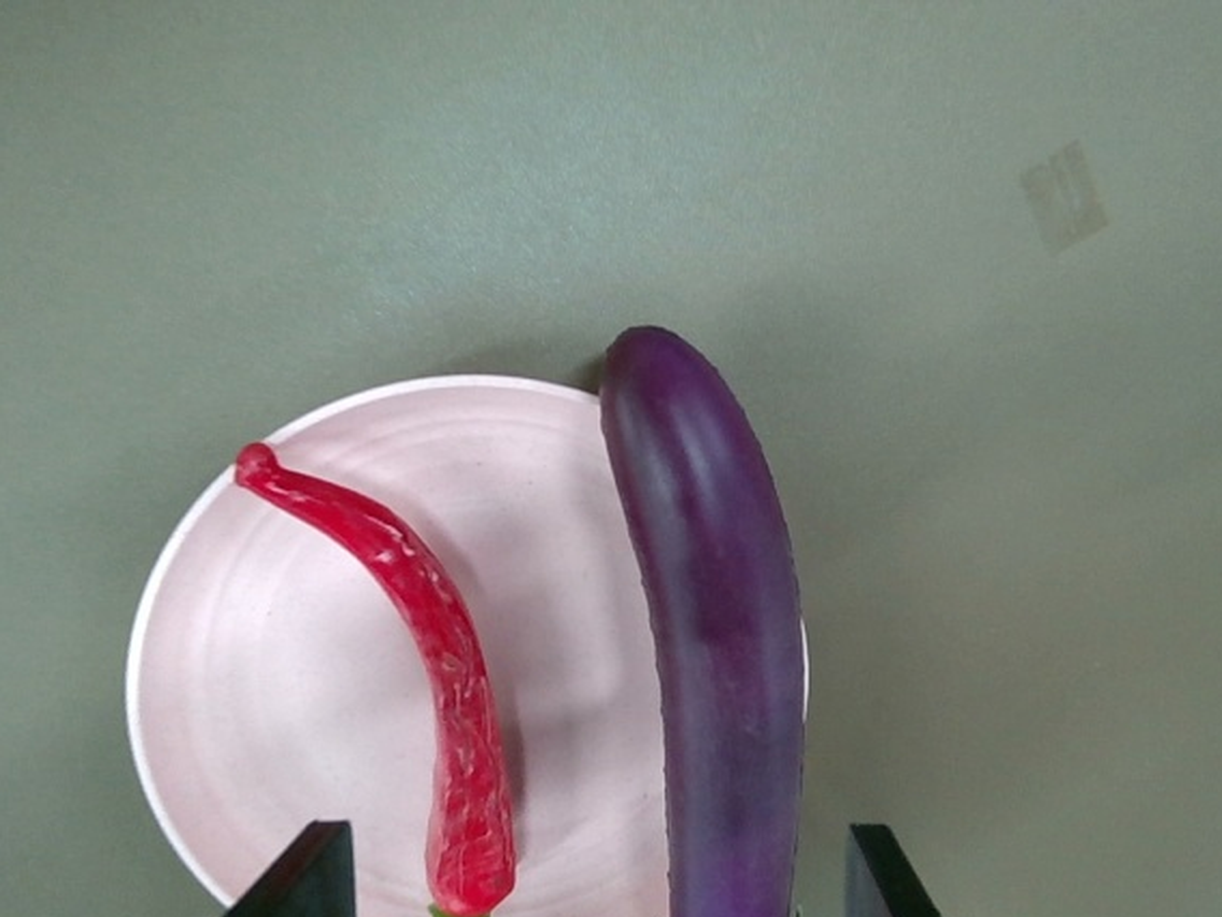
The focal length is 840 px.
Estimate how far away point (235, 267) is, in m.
0.237
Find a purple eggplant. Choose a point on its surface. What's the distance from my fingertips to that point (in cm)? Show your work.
Where the fingertips would meet: pixel (604, 841), depth ~ 16.4 cm
Purple eggplant: pixel (715, 649), depth ~ 21.9 cm
Forward = object depth - fingertip depth = 21.9 - 16.4 = 5.5 cm
Right of the fingertips ~ 2.6 cm
Down from the fingertips ~ -3.0 cm
Total distance = sqrt(forward**2 + right**2 + down**2) = sqrt(5.5**2 + 2.6**2 + (-3.0)**2) = 6.8 cm
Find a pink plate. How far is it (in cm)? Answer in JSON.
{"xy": [287, 670], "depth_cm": 26.0}
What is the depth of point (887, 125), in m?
0.254
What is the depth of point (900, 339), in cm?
27.1
